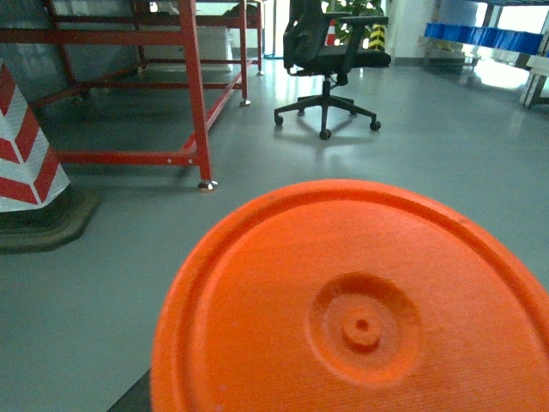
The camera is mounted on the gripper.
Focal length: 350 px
- the spot at (20, 99) minus the orange disc at (352, 310) depth (mm): 955
- closest to lens, the spot at (298, 312) or the spot at (78, 211): spot at (298, 312)
- the spot at (382, 360) depth estimate (mm): 78
- depth order the spot at (292, 347) vs the spot at (191, 144) - farther: spot at (191, 144)
- measured depth of the spot at (80, 216) (mm): 1176
- direct distance the spot at (78, 211)–the orange disc at (352, 310) (mm): 1326
